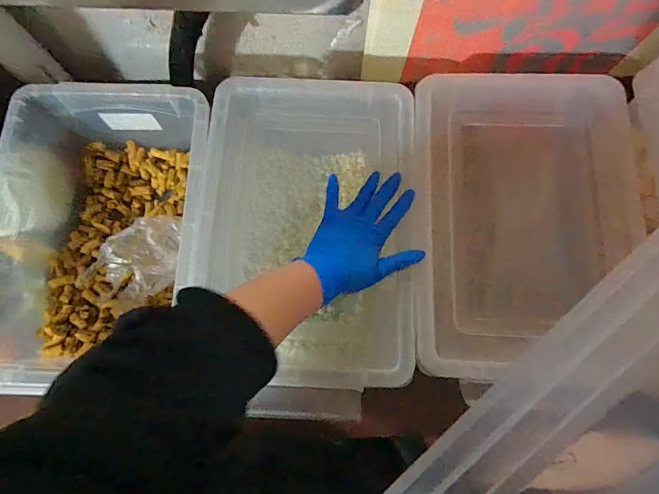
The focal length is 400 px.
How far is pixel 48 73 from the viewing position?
763mm

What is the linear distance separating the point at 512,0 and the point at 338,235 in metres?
0.46

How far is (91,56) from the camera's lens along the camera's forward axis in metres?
0.79

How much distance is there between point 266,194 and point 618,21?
2.010 ft

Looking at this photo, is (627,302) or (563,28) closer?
(627,302)

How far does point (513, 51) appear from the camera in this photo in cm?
68.3

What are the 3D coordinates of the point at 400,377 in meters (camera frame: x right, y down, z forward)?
(0.082, 0.150, 0.457)

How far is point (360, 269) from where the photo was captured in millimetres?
468

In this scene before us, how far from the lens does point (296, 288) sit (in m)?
0.40

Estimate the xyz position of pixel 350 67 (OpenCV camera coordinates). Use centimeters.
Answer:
(4.2, -35.6, 78.5)

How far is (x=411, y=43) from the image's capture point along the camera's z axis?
0.68m

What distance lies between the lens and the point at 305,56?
772 millimetres

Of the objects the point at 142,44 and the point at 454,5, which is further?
the point at 142,44

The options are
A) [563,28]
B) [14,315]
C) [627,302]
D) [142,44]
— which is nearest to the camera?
[627,302]

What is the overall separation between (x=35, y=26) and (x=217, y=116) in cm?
46.3

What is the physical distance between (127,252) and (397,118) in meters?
0.44

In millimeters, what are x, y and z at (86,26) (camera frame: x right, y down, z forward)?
(-449, -410, 732)

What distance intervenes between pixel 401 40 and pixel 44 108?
56.1 cm

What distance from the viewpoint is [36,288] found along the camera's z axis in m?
0.59

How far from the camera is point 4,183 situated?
0.54 m

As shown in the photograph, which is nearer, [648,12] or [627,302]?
[627,302]

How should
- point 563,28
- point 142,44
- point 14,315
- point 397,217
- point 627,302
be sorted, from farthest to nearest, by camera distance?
1. point 142,44
2. point 563,28
3. point 14,315
4. point 397,217
5. point 627,302

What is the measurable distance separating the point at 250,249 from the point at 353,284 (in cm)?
25.8
